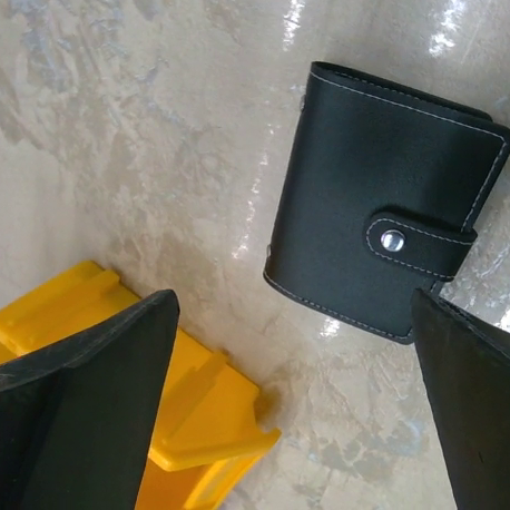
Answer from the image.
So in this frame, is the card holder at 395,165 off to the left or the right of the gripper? Right
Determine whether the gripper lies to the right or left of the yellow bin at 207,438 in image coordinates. Right
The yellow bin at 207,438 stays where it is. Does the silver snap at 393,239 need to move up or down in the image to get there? Down
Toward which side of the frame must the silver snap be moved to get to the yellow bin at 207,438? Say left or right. Left
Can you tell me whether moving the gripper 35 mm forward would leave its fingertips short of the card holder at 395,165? Yes
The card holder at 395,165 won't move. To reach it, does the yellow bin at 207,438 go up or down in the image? Up
